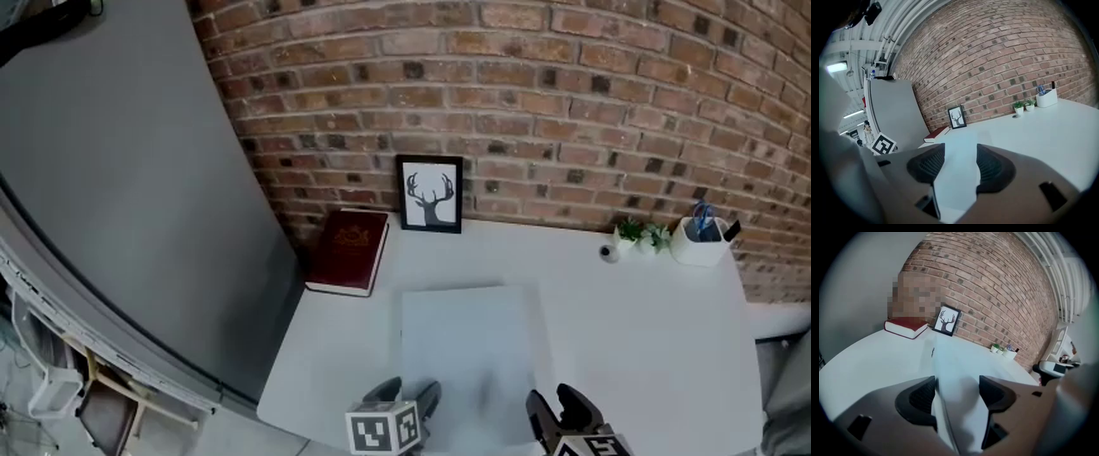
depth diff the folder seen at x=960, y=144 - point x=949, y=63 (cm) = -18
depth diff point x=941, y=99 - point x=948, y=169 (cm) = 47
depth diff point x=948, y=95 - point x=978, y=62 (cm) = 19
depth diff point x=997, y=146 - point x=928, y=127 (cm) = -67
